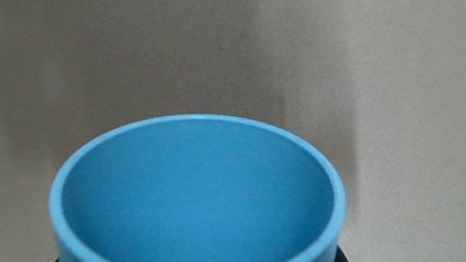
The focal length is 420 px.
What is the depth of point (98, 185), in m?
0.12
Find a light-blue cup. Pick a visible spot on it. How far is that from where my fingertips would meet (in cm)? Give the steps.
Where the fingertips would meet: at (206, 247), depth ≈ 16.4 cm
Light-blue cup: at (199, 222), depth ≈ 14.9 cm
Ahead = object depth - fingertip depth = 14.9 - 16.4 = -1.5 cm
Right of the fingertips ≈ -0.2 cm
Down from the fingertips ≈ -1.4 cm
Distance = √(ahead² + right² + down²) = √((-1.5)² + (-0.2)² + (-1.4)²) = 2.1 cm
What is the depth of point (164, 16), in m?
0.17
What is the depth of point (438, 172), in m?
0.17
